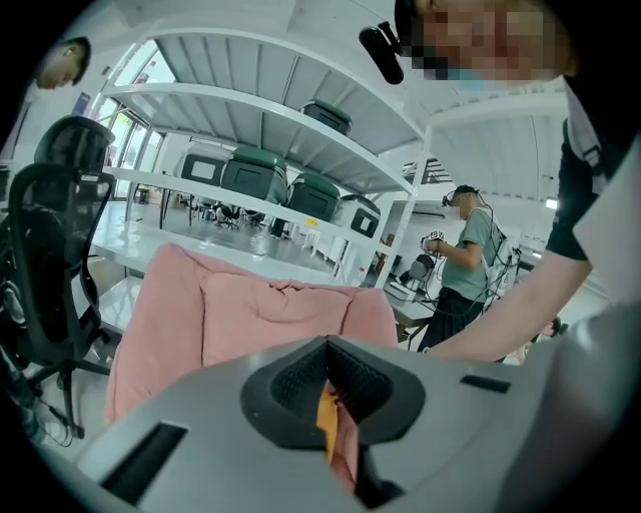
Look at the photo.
Query: Depth-wise, which is further back, pixel x=351, y=274 or pixel x=325, y=248?
Result: pixel x=325, y=248
Query: From the camera's point of view, is pixel x=425, y=271 or pixel x=259, y=258 farther away?
Result: pixel x=425, y=271
Query: I'd like to know which is nearer the camera: pixel x=335, y=217 or pixel x=228, y=238.
Result: pixel x=335, y=217
Query: How far is pixel x=259, y=258 located from pixel x=325, y=248?
Result: roughly 2.70 m
Query: How far is pixel x=317, y=167 from where the picture was taken?
Result: roughly 1.06 m
Query: Work out how far pixel x=351, y=274 is from pixel x=317, y=167.
Result: roughly 0.95 m
Query: Give the 3D distance separating pixel x=335, y=217 and pixel x=425, y=271.
Result: roughly 3.28 m
